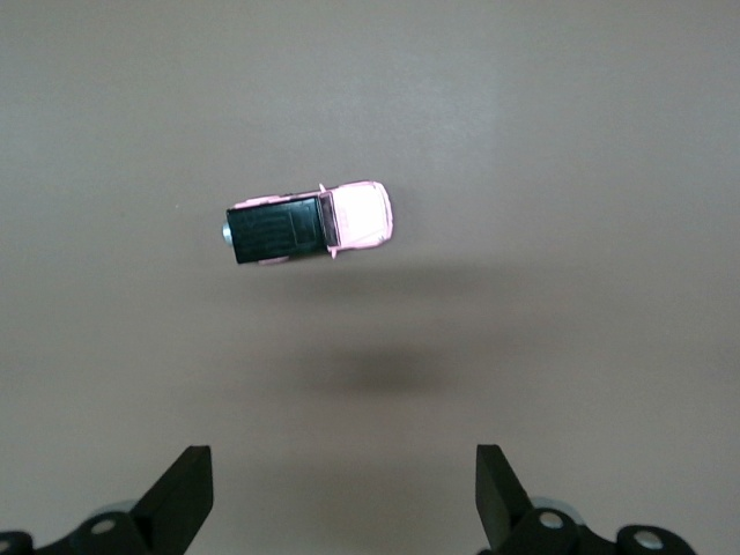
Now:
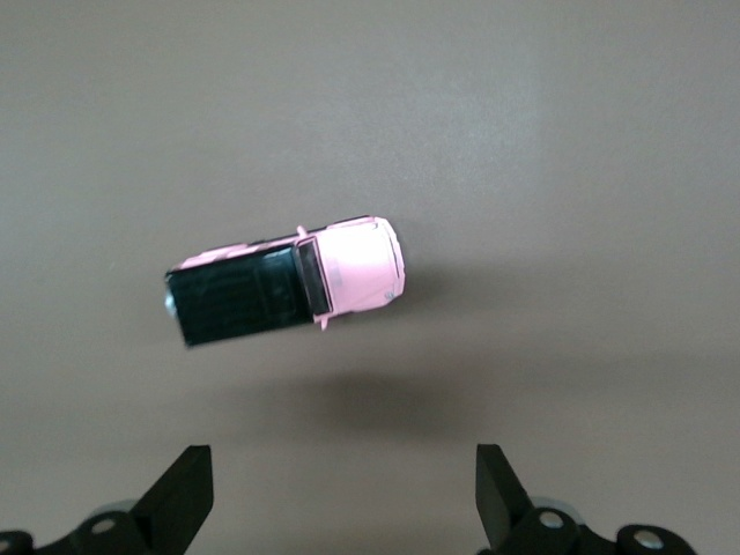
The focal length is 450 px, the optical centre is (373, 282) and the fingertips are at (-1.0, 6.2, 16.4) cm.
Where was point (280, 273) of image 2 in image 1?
[307, 215]
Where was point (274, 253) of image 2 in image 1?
[303, 201]
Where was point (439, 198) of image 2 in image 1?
[420, 171]
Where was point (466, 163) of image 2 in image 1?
[441, 147]
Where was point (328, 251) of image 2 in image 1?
[340, 203]
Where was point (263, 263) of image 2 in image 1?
[295, 208]
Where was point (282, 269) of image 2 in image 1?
[308, 213]
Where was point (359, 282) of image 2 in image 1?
[359, 226]
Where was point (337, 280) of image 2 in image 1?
[344, 224]
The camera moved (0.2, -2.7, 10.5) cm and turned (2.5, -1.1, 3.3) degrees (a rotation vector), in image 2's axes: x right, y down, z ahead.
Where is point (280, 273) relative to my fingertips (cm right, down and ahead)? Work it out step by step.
Match in image 1: (307, 215)
Lens distortion: small
With the camera's turn undone = (307, 215) rotated by (-2.5, 1.1, -3.3) degrees = (313, 239)
Shift in y = 239 - 273 = -34 px
Pixels from centre = 239 - 282 = -43 px
Depth = (focal length * move down - pixels from centre * move ahead) / shift = (450 * (-2.7) - (-43) * 10.5) / (-34) = (-1215 - (-451.5)) / (-34) = -763.5 / (-34) = 22.5 cm
Right of the camera = (x - centre x) * depth / focal length = (280 - 373) * 22.5 / 450 = -4.7 cm
Down from the camera = (y - centre y) * depth / focal length = (273 - 282) * 22.5 / 450 = -0.5 cm
From the fingertips = (right, down, depth) - fingertips = (-4.7, -0.5, 22.5) - (-1.0, 6.2, 16.4) = (-3.7, -6.7, 6.1) cm
Between the fingers? no
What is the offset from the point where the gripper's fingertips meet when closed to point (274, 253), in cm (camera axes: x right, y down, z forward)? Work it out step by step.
Match in image 1: (303, 201)
Lens distortion: small
With the camera's turn undone = (303, 201) rotated by (-2.5, 1.1, -3.3) degrees = (308, 225)
Shift in x = 308 - 274 = 34 px
Pixels from centre = 308 - 373 = -65 px
Depth = (focal length * move right - pixels from centre * move ahead) / shift = (450 * 0.2 - (-65) * 10.5) / 34 = (90 - (-682.5)) / 34 = 772.5 / 34 = 22.7 cm
Right of the camera = (x - centre x) * depth / focal length = (274 - 373) * 22.7 / 450 = -5.0 cm
Down from the camera = (y - centre y) * depth / focal length = (253 - 282) * 22.7 / 450 = -1.5 cm
From the fingertips = (right, down, depth) - fingertips = (-5.0, -1.5, 22.7) - (-1.0, 6.2, 16.4) = (-4.0, -7.7, 6.3) cm
Between the fingers? no
